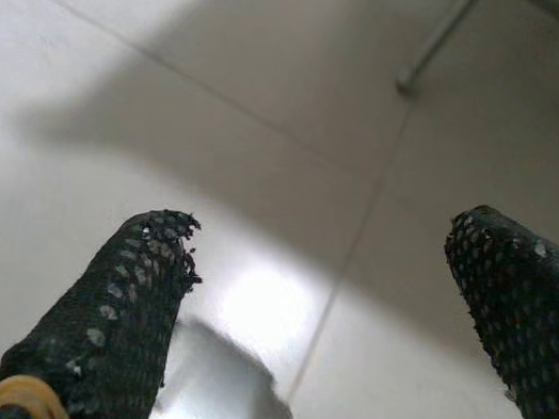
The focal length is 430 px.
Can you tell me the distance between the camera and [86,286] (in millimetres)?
65

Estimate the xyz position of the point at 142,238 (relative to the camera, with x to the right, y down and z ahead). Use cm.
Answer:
(-2.5, 0.5, 8.1)

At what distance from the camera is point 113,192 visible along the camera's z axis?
0.497m

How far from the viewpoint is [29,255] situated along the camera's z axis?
17.52 inches

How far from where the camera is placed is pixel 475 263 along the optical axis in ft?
0.286

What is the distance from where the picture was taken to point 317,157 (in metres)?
0.600

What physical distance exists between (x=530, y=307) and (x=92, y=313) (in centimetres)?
6.8

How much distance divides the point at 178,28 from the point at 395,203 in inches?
15.89

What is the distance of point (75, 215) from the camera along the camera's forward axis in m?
0.474

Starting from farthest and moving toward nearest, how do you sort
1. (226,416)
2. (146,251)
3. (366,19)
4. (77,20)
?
(366,19) > (77,20) > (226,416) > (146,251)

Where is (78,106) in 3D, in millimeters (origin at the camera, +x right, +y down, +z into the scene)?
(-247, -127, 534)

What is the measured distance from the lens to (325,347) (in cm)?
49.8

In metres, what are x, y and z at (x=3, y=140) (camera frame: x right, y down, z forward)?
(-0.310, -0.078, 0.491)

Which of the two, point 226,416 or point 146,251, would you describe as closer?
point 146,251

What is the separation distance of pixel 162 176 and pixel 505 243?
48.1 centimetres

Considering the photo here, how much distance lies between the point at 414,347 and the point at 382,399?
75mm

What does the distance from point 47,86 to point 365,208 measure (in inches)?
17.02

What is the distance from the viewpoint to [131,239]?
0.079m

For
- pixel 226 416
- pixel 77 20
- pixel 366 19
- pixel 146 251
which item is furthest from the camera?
pixel 366 19

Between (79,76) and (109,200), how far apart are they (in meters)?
0.184

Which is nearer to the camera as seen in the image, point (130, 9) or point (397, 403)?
point (397, 403)

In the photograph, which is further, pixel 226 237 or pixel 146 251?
pixel 226 237

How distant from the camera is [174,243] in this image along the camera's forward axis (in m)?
0.088
